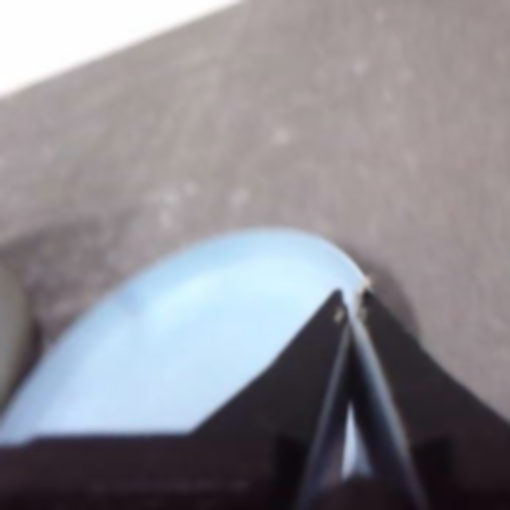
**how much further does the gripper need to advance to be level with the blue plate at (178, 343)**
Roughly 183 mm ahead of the tips.

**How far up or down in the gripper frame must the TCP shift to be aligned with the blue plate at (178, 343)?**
Go 137 mm down.

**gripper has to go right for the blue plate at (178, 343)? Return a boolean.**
False

